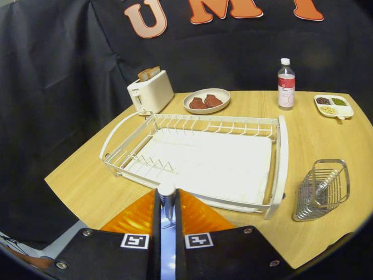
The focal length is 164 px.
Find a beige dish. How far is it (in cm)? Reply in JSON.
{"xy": [224, 96], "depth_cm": 63.7}
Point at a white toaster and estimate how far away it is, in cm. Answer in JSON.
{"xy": [150, 91], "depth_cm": 63.4}
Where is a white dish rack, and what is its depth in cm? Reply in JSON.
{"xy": [280, 158], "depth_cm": 18.5}
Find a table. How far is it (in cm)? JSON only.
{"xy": [81, 183], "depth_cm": 43.1}
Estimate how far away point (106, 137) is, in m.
0.65
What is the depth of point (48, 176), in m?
0.50
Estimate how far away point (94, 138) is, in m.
0.68
